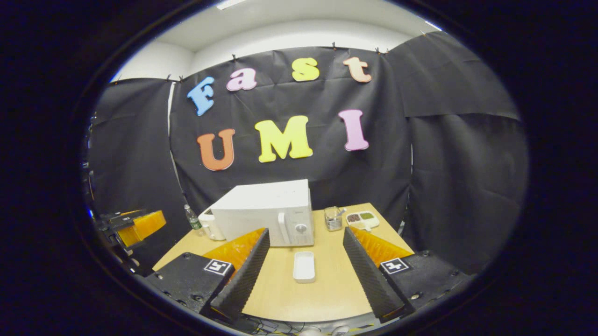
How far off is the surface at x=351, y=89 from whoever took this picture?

85.5 cm

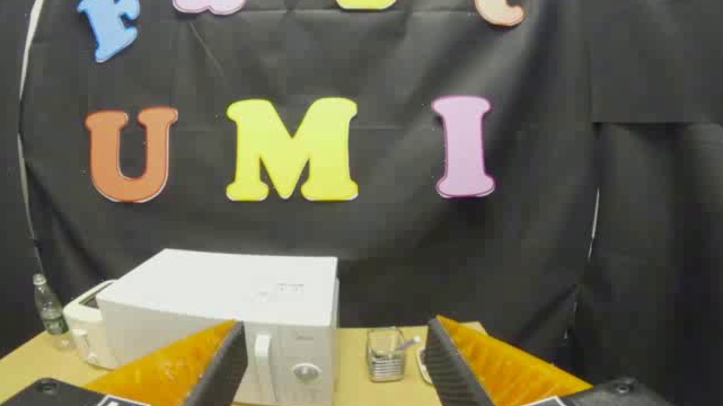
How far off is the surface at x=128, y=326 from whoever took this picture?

50.2 cm

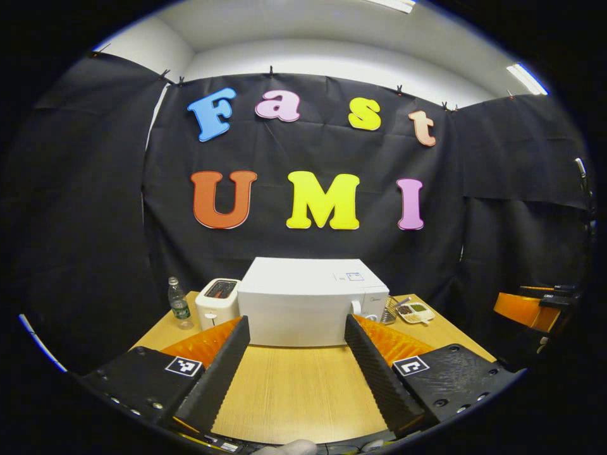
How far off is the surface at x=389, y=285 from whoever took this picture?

96.9 cm

